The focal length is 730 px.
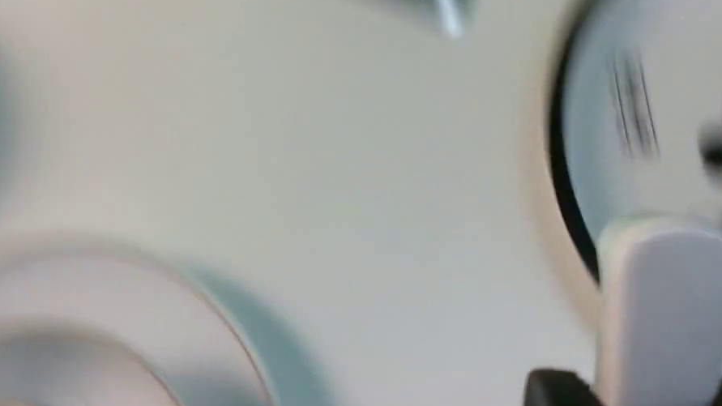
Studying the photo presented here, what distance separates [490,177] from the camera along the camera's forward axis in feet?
1.10

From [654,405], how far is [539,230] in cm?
23.0

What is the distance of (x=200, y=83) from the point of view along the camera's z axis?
35.1 cm

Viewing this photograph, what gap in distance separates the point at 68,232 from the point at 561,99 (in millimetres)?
230

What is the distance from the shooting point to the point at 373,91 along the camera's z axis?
0.35 metres

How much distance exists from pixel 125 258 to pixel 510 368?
17.3 cm

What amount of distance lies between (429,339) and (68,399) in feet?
0.52

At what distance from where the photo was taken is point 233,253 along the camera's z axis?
331 millimetres

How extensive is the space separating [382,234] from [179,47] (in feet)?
0.44

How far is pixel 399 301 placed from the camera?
322mm

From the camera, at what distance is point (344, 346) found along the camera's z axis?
0.32m

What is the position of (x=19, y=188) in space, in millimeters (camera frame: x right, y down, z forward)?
(-159, -7, 344)

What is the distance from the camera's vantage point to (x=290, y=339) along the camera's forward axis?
31.9cm

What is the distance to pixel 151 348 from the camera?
31.4 cm

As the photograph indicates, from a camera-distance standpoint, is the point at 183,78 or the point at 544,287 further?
the point at 183,78

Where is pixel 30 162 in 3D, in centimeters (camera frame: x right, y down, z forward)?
(-15.5, -1.9, 34.6)

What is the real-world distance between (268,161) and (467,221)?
0.312 ft

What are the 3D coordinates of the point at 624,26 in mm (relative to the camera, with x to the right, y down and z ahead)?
(114, -76, 326)

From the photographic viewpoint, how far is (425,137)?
34.0cm

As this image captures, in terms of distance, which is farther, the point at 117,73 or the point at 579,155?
the point at 117,73

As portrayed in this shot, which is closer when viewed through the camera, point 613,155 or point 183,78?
point 613,155
